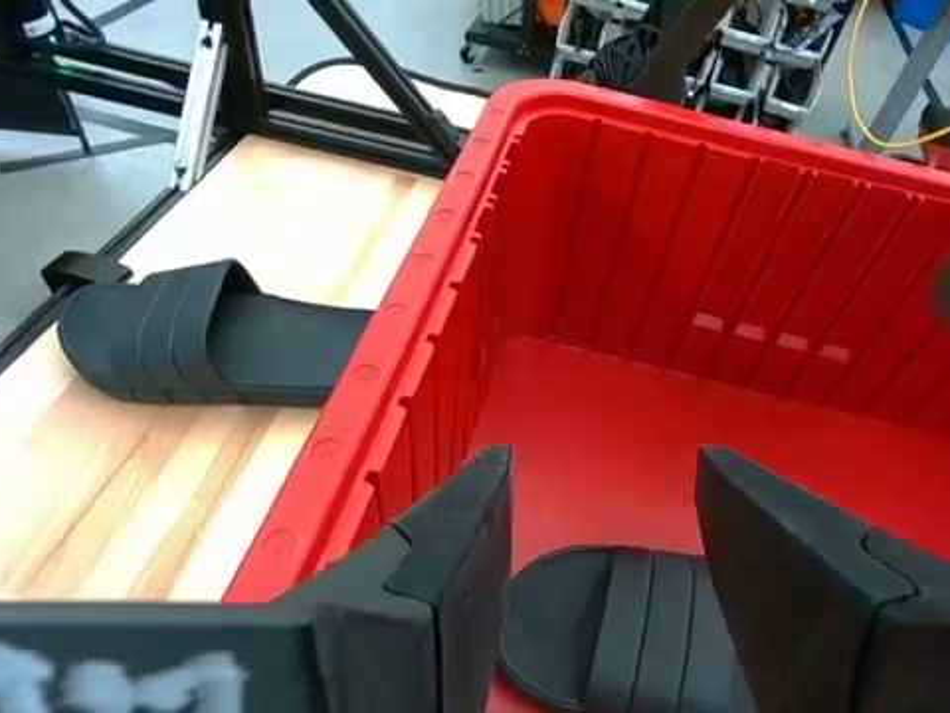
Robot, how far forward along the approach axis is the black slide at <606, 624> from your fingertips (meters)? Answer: Roughly 0.170 meters.
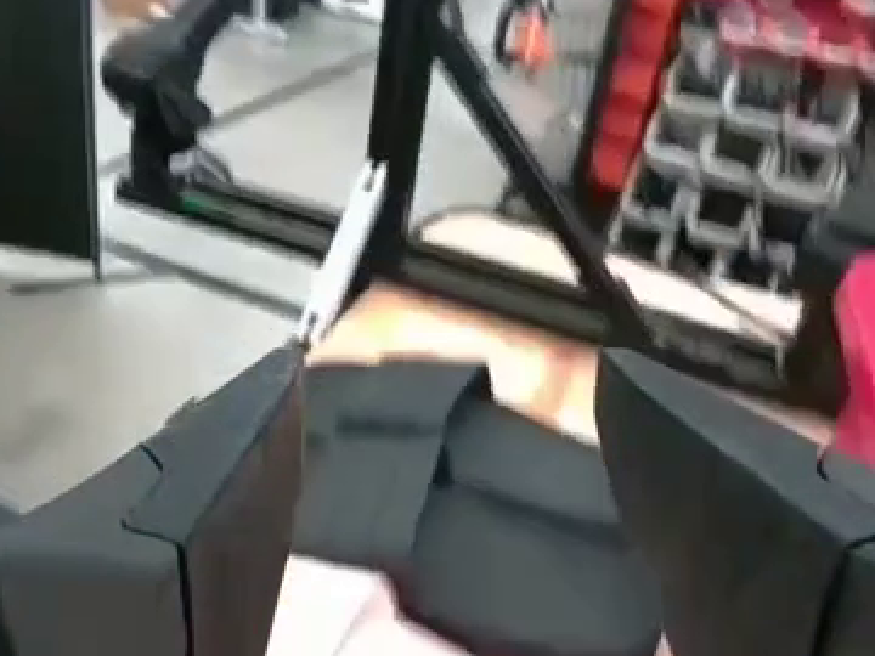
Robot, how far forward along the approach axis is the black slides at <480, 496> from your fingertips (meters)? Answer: Roughly 0.270 meters.
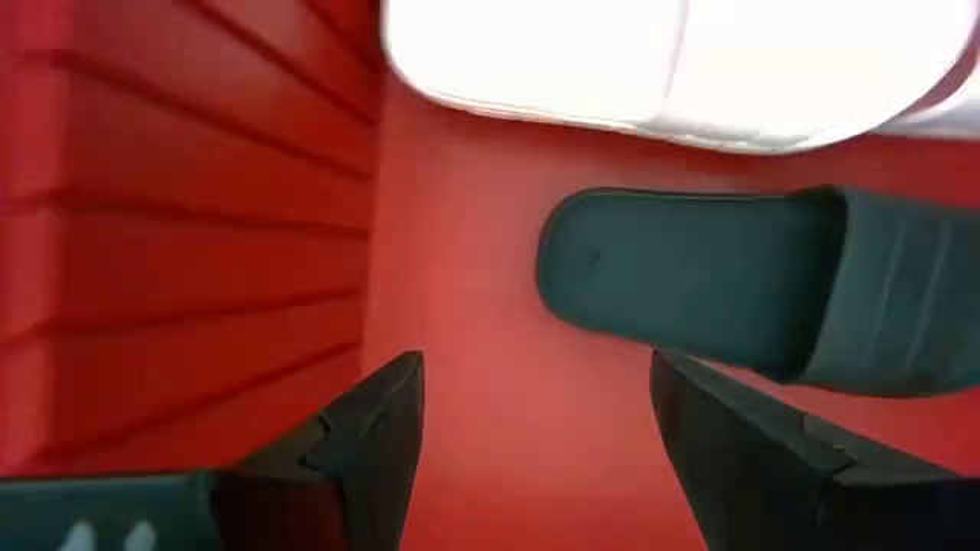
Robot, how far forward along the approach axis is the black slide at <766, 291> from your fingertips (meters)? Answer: Roughly 0.116 meters.
